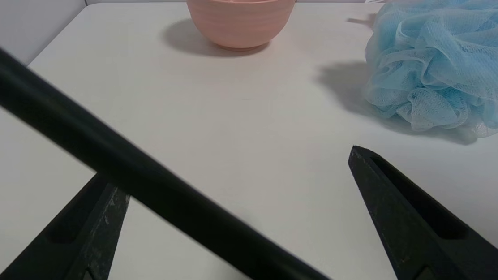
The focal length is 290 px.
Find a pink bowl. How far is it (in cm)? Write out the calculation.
Pixel: (241, 23)
Edge pixels: (195, 25), (285, 25)
Size in pixels = 285 − 195 = 90 px
Actual size ≈ 11.2 cm
Distance = focal length × actual size ÷ size in pixels = 290 × 11.2 ÷ 90 = 36.1 cm
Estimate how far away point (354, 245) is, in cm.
19.1
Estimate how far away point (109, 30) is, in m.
0.449
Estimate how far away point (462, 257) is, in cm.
7.0
